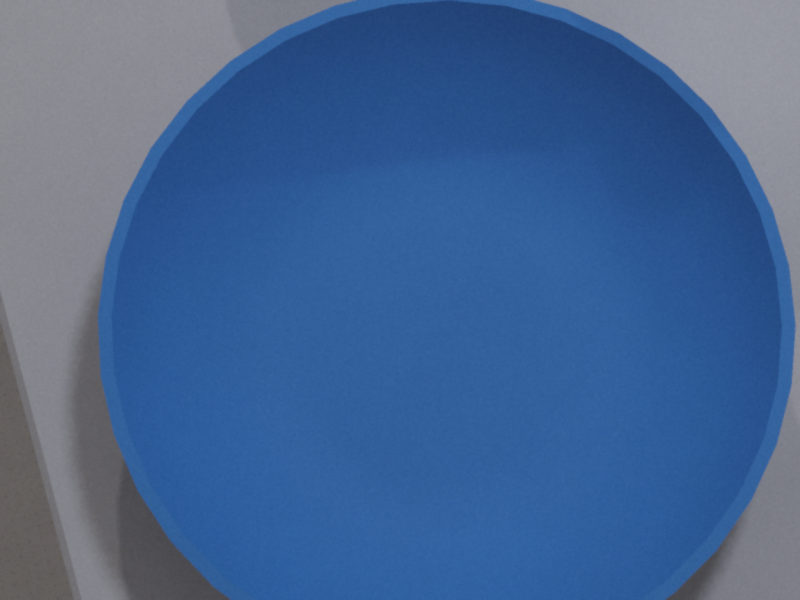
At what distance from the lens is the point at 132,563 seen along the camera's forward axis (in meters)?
0.480

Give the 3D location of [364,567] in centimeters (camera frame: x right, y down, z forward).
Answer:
(-0.8, 6.0, 46.8)

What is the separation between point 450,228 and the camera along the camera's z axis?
490 millimetres

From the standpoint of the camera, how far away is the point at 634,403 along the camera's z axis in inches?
18.91

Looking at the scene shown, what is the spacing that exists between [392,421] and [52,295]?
0.279 feet

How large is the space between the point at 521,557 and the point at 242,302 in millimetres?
86

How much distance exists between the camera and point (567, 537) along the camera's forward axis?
18.53 inches

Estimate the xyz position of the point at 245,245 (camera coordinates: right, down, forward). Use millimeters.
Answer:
(-36, -13, 485)

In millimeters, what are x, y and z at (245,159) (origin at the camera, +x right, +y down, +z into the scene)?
(-35, -32, 481)

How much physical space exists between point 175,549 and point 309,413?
0.044 metres

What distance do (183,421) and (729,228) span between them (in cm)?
12.9

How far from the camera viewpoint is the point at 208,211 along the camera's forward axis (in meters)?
0.479

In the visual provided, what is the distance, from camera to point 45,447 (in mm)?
486

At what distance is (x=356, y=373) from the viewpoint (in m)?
0.484

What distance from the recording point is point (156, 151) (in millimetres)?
466

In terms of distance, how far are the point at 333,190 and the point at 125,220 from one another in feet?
0.176

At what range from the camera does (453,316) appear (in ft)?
1.596

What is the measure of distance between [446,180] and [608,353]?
55mm
